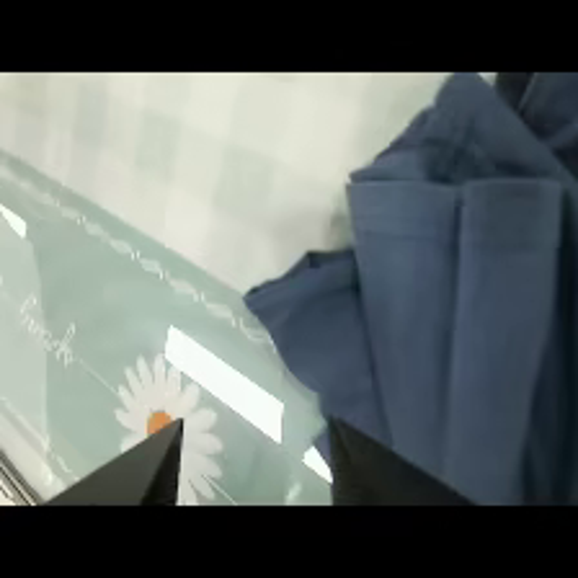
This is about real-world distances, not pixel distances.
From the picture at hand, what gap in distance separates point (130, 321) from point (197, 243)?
106 millimetres

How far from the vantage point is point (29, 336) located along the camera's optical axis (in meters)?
0.586

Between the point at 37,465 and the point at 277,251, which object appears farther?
the point at 37,465

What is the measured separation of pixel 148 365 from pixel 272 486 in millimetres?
138

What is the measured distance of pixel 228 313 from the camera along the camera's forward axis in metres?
0.377

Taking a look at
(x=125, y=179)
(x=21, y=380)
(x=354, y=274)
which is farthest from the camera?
(x=21, y=380)

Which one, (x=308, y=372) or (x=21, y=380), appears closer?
(x=308, y=372)

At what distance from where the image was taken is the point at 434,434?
11.17 inches

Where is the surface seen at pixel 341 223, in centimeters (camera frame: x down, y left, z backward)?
(-5.0, -4.6, -30.2)

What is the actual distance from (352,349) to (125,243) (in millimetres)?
210

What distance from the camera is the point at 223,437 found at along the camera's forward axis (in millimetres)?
404

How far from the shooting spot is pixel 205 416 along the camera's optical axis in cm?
41.4

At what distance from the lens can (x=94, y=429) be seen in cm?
52.8

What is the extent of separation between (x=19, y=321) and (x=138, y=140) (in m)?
0.274

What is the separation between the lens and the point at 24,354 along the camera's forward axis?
603 millimetres

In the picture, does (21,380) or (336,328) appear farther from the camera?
(21,380)

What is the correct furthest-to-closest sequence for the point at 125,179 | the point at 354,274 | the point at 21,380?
the point at 21,380 > the point at 125,179 > the point at 354,274

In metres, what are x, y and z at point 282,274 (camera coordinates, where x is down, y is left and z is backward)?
(-0.026, -0.018, -0.338)

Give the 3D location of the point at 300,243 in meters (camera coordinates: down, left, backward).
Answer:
(-0.042, -0.027, -0.324)

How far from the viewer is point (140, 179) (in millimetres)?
416

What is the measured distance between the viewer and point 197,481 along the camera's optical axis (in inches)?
17.10

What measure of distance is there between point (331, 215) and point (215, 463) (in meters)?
0.201

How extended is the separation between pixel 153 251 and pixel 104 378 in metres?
0.137
